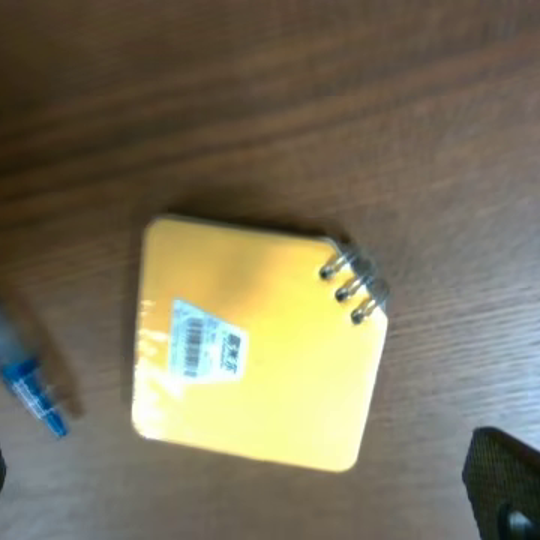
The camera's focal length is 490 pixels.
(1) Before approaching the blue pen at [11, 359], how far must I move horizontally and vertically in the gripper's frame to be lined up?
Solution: 84 millimetres to the left and 34 millimetres down
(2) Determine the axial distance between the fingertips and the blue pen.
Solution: About 77 millimetres
